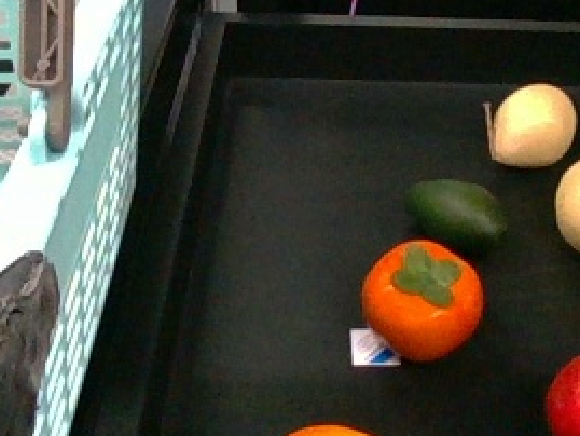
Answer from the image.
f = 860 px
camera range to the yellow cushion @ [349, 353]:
Not in this picture.
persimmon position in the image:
[423, 301]
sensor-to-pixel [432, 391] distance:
0.61 m.
